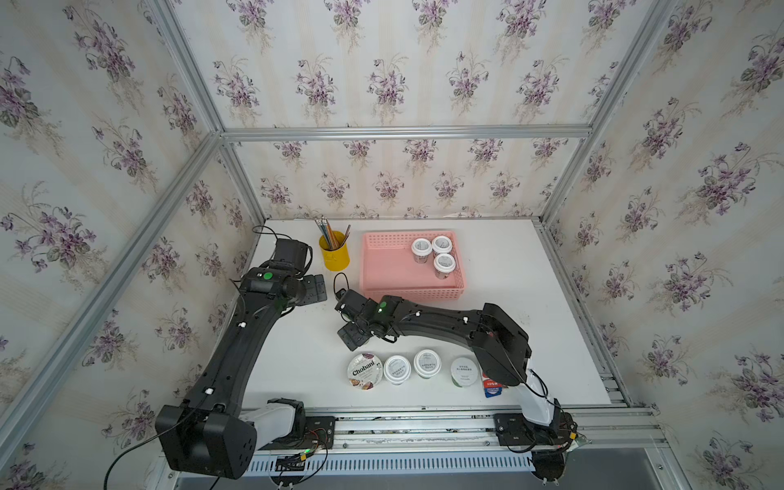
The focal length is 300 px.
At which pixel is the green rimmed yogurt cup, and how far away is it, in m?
(463, 372), 0.789 m
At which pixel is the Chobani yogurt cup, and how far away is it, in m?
(365, 370), 0.799 m
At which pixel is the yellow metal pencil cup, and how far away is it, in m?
(336, 259), 1.013 m
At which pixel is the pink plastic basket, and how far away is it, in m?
(388, 266), 1.094 m
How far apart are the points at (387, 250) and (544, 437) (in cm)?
71.3
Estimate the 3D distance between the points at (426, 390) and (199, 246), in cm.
77.9
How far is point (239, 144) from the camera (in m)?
1.00
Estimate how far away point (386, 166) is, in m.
1.10
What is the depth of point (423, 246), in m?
1.06
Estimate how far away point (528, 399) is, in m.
0.59
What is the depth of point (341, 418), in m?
0.78
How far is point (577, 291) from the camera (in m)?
1.07
